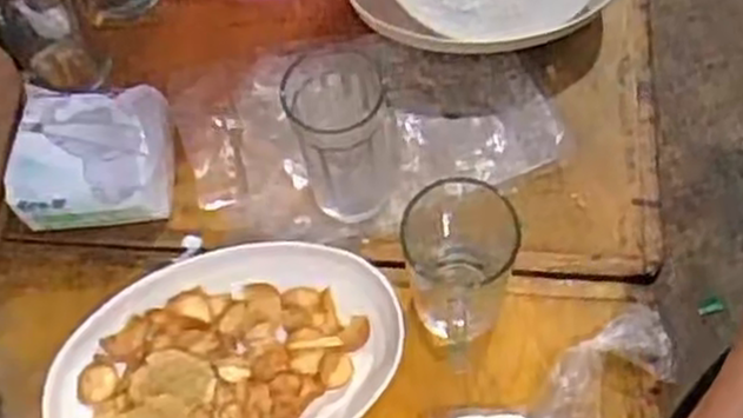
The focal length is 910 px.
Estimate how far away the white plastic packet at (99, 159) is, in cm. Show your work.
Edges: (6, 167), (175, 166)
Actual size ≈ 12.9 cm
Size in the image = √((175 - 6)² + (167 - 166)²) = 169 px
Distance from the camera = focal length · actual size / size in the image = 910 · 12.9 / 169 = 69.5 cm
